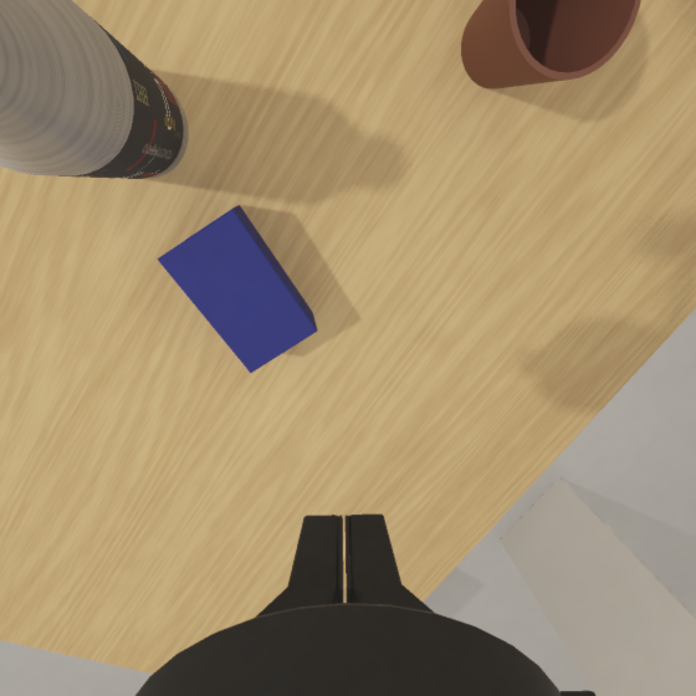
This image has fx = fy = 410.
tool tip to the surface at 505,187 (inches):
10.4
the cup sideways correction (inches; positive means left):
-4.8
the bottle left/right of gripper:
left
claw tip to the block distance (inches):
6.5
